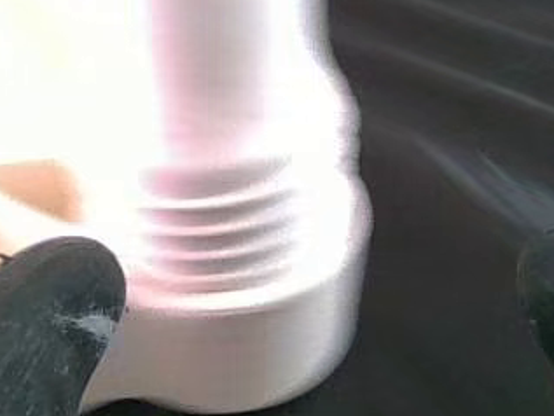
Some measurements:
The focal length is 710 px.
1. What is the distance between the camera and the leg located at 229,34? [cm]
11.2 cm
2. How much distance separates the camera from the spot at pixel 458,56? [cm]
27.7 cm
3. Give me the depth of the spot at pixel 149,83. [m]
0.116 m
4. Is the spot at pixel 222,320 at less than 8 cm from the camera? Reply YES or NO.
NO
